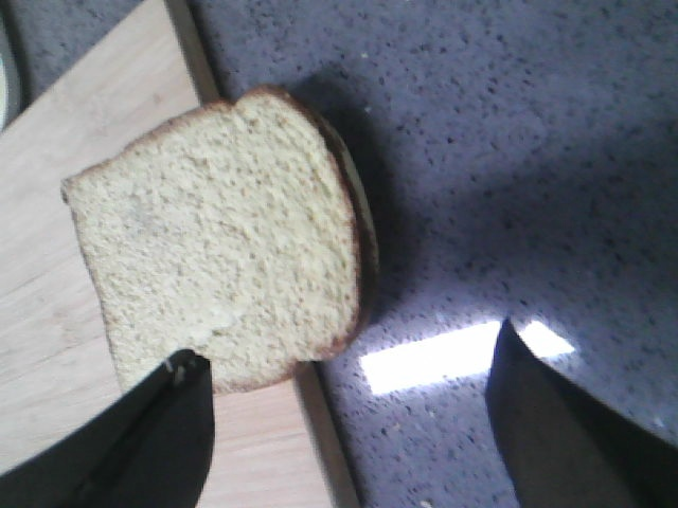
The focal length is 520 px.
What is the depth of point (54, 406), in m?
0.304
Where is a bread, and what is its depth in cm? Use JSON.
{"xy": [225, 232], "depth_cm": 20.5}
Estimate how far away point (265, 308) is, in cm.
19.8
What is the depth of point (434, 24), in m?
0.191
